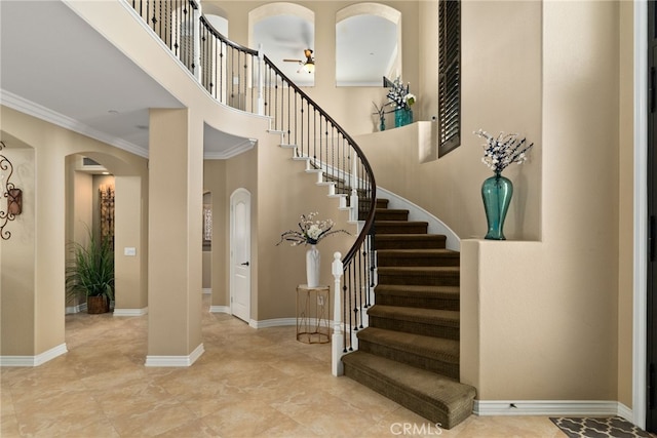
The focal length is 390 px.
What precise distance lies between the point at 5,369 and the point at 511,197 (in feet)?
17.6

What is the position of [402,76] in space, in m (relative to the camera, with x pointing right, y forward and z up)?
(1.36, 7.16, 2.61)

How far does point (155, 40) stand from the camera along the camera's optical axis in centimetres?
338

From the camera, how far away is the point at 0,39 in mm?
2682

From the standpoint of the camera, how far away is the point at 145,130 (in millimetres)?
5254

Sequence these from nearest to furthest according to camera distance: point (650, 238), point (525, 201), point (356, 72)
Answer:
point (650, 238) → point (525, 201) → point (356, 72)

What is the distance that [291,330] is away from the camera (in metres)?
5.65

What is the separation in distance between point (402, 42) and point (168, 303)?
5.95 meters

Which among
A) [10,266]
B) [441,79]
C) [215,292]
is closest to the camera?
[10,266]

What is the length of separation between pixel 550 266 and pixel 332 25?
611 cm

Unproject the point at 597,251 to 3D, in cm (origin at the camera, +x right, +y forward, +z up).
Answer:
(213, 310, -26)

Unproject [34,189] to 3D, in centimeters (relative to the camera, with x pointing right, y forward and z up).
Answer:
(-326, 433, 33)

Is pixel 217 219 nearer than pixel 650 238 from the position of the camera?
No

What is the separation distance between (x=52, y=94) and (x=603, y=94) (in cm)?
494

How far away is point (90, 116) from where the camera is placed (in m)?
4.55

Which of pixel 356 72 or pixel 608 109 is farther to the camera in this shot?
pixel 356 72

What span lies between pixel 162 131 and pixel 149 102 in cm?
34

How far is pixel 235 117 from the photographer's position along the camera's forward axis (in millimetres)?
5469

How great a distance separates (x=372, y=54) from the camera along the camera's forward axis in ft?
30.0

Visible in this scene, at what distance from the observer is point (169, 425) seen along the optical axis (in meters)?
2.93

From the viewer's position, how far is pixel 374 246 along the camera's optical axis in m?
4.59

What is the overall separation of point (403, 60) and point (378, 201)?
290 cm
